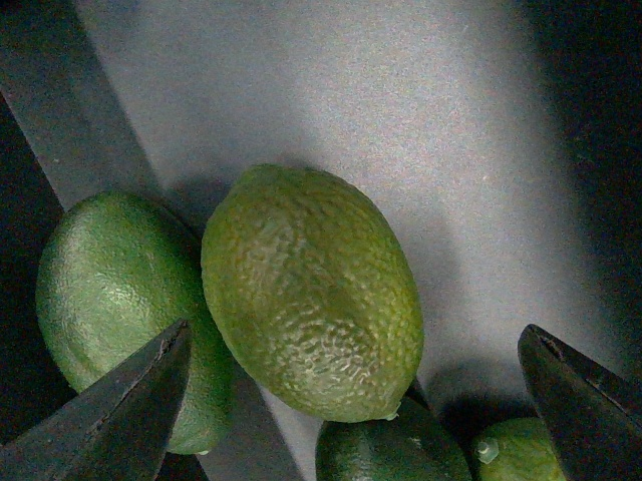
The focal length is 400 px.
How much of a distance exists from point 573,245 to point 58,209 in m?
0.205

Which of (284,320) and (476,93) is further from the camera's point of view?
(476,93)

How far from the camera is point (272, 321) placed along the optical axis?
0.104 m

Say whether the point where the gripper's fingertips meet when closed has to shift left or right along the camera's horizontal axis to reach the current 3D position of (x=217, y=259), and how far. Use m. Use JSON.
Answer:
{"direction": "left", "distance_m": 0.037}

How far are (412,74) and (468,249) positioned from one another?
7.1 centimetres

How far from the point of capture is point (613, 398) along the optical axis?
7.2 centimetres

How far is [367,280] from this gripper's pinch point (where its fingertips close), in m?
0.015

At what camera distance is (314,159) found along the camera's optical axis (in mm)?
153

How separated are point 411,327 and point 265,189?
0.056 m

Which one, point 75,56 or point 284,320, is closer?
point 284,320

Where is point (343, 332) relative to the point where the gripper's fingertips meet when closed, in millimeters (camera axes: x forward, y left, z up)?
(2, 2, 0)

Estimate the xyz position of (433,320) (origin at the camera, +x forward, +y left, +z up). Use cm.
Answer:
(16.8, -4.8, -3.2)

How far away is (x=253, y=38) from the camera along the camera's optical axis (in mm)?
142

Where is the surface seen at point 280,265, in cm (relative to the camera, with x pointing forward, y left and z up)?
(10.3, 1.0, -0.5)

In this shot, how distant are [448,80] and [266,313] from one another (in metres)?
0.106

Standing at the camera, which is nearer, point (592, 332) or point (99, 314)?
point (99, 314)

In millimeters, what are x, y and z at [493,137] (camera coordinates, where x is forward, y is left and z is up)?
(148, -64, 40)

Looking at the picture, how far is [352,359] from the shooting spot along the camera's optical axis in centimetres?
10.5

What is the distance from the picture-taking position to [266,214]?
0.350 ft

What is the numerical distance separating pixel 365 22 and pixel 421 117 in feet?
0.127

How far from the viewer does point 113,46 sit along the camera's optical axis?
0.476 ft

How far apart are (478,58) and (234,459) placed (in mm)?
199

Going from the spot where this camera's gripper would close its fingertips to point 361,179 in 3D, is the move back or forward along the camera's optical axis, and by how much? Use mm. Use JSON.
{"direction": "forward", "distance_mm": 54}

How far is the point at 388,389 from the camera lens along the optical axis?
11.4 centimetres

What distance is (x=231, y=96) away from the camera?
0.484 feet
